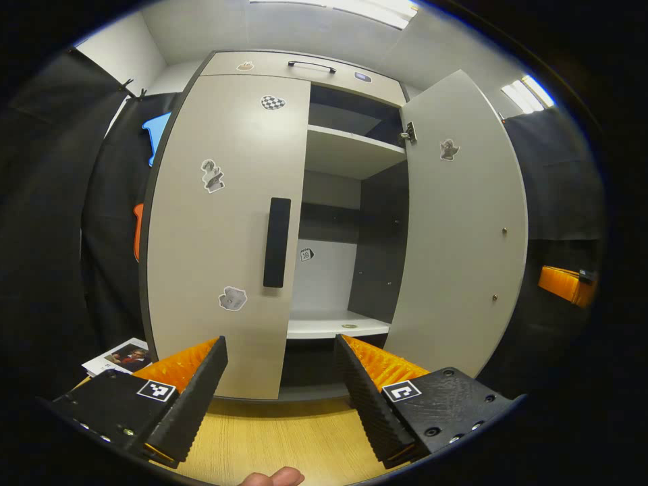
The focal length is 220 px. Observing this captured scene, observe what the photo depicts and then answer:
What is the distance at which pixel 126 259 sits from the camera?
20.43 inches

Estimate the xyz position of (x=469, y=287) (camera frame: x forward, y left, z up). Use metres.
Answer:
(0.273, -0.229, -0.074)

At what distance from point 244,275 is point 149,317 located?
0.20m

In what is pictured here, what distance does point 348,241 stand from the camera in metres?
0.71

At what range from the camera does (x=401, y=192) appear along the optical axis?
1.584 ft

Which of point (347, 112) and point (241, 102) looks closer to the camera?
point (241, 102)

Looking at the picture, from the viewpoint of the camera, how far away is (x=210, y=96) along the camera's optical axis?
10.87 inches

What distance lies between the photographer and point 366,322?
1.679ft

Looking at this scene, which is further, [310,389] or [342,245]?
[342,245]

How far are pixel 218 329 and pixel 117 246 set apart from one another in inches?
23.77

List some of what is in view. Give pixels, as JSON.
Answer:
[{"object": "shoe cabinet", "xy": [289, 64]}]

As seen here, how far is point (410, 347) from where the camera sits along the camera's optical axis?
1.222 feet

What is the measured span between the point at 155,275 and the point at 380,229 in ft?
1.76

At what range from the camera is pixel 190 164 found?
278 mm

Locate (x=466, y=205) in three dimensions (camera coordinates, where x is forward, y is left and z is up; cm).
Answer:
(28.8, -23.1, 6.7)

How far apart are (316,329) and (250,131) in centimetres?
45.9

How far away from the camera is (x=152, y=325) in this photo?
263 mm

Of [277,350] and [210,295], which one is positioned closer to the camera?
[210,295]
